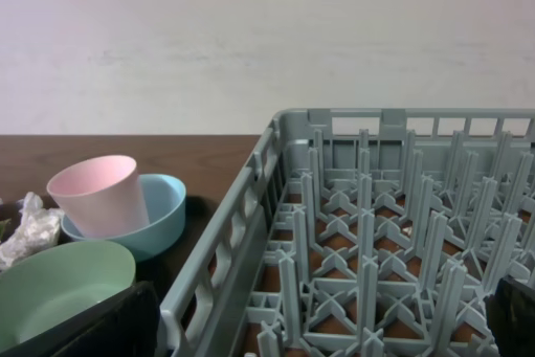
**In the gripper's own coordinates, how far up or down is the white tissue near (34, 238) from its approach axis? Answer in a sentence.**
Shift 0.123 metres down.

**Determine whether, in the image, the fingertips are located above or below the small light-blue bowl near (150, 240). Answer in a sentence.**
The fingertips appear below the small light-blue bowl near (150, 240) in the image.

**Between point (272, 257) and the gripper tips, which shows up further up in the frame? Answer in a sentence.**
In the frame, point (272, 257) appears further up.

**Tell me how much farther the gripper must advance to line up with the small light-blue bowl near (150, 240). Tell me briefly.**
0.210 metres ahead.

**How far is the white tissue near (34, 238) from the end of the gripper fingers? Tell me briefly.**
0.390 metres from the fingertips.

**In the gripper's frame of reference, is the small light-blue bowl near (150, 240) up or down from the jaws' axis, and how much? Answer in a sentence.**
Shift 0.118 metres down.

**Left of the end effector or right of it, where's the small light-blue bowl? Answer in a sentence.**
I'd say left.

